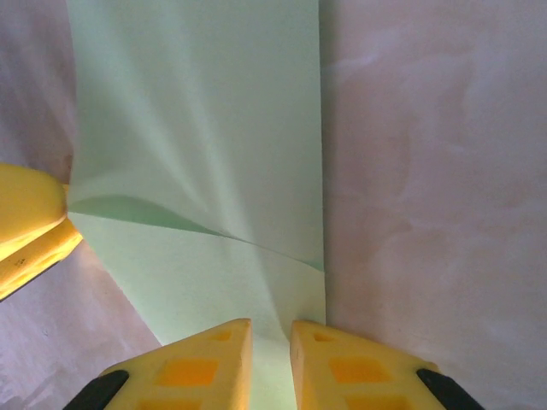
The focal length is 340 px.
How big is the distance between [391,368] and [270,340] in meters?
0.041

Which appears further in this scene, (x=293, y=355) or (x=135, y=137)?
(x=135, y=137)

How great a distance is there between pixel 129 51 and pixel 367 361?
0.109m

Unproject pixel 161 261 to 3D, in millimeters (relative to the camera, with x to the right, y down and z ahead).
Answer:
(-39, 18, 116)

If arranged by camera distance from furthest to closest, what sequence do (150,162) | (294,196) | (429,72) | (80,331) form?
(80,331)
(150,162)
(294,196)
(429,72)

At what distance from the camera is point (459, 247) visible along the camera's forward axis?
66 mm

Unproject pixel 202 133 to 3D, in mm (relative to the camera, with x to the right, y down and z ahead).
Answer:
(-20, -21, 94)

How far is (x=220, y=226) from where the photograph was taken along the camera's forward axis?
0.321ft

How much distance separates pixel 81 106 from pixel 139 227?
52 millimetres

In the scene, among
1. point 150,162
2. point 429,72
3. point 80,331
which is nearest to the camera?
point 429,72

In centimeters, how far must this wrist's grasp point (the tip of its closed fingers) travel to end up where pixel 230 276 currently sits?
2.1

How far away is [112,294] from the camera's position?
0.474ft

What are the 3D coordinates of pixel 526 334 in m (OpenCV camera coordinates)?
(0.048, 0.024, 0.063)

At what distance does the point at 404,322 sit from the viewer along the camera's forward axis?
76mm

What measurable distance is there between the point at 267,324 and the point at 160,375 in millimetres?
39

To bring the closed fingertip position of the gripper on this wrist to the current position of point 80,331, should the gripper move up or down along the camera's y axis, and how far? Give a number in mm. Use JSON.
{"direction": "down", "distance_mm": 28}

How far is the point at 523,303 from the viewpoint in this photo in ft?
0.203

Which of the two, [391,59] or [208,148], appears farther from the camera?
[208,148]

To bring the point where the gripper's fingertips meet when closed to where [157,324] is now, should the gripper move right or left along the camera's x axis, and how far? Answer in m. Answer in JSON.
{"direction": "left", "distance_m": 0.045}

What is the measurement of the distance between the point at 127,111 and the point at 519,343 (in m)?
0.120

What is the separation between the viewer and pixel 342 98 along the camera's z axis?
0.236ft

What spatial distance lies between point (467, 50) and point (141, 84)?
88mm

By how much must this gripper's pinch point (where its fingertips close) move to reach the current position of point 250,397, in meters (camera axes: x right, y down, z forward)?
(-0.008, 0.026, 0.015)

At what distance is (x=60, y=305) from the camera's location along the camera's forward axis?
7.00 inches

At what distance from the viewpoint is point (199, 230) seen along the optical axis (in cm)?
10.2

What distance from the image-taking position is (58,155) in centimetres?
14.3
